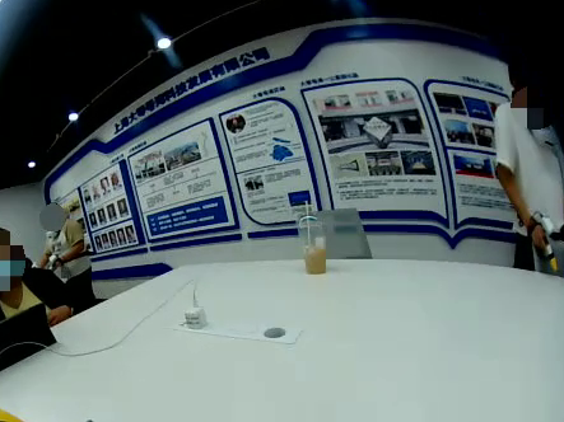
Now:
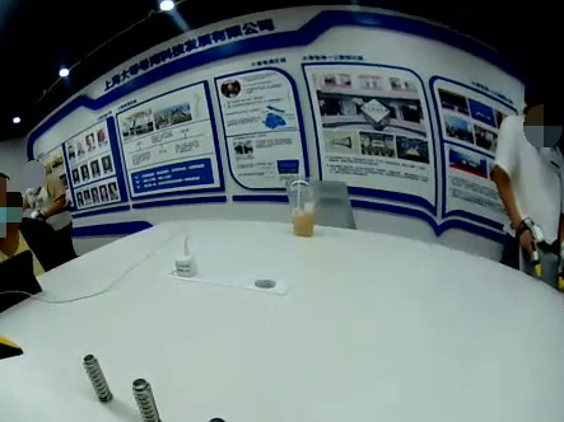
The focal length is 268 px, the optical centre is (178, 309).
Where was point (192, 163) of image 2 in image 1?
[206, 202]
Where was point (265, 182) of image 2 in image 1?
[278, 216]
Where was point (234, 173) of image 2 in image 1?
[248, 210]
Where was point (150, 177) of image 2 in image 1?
[166, 219]
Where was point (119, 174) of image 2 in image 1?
[134, 217]
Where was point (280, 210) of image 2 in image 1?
[296, 244]
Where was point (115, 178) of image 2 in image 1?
[131, 221]
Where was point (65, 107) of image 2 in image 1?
[78, 151]
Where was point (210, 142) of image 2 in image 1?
[221, 181]
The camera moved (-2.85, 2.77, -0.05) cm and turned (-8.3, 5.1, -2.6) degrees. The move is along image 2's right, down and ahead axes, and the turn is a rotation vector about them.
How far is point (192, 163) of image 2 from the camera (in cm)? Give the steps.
Same point in image 1: (206, 202)
Lens distortion: too large to triangulate
Depth: about 221.4 cm
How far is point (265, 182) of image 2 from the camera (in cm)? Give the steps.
Same point in image 1: (278, 216)
Lens distortion: too large to triangulate
Depth: about 193.7 cm
